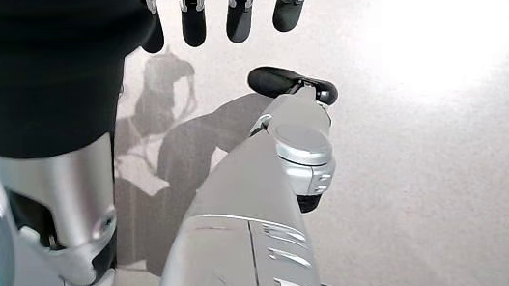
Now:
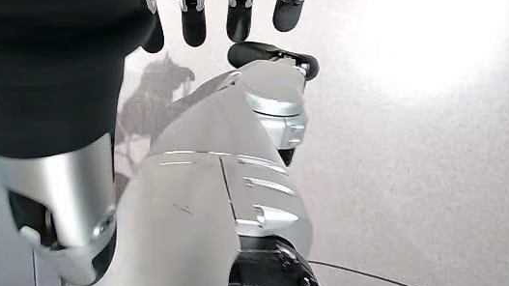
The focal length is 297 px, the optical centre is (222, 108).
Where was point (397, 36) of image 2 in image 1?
[414, 66]
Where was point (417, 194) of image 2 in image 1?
[432, 217]
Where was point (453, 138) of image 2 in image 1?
[467, 165]
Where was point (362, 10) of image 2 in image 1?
[380, 40]
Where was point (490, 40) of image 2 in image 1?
[504, 72]
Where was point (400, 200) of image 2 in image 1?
[415, 222]
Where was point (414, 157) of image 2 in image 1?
[429, 181]
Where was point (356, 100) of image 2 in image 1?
[373, 125]
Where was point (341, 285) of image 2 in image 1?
out of view
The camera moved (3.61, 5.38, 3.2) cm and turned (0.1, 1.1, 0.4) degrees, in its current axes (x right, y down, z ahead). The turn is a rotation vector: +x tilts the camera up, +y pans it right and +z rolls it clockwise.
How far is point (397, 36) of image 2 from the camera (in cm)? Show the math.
Same point in image 1: (414, 66)
Lens distortion: small
Corrected for the turn = (414, 66) rotated by (-0.1, -1.1, -0.4) degrees = (406, 66)
Shift in y = 66 - 36 = 30 px
Pixels from centre = 66 - 108 = -42 px
Depth = (focal length * move down - pixels from centre * move ahead) / shift = (297 * 5.38 - (-42) * 3.2) / 30 = (1597.86 - (-134.4)) / 30 = 1732.26 / 30 = 57.7 cm
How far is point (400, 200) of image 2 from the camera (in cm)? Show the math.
Same point in image 1: (415, 222)
Lens distortion: small
Corrected for the turn = (415, 222) rotated by (-0.1, -1.1, -0.4) degrees = (408, 220)
Shift in y = 220 - 200 = 20 px
Pixels from centre = 220 - 108 = 112 px
Depth = (focal length * move down - pixels from centre * move ahead) / shift = (297 * 5.38 - 112 * 3.2) / 20 = (1597.86 - 358.4) / 20 = 1239.46 / 20 = 62.0 cm
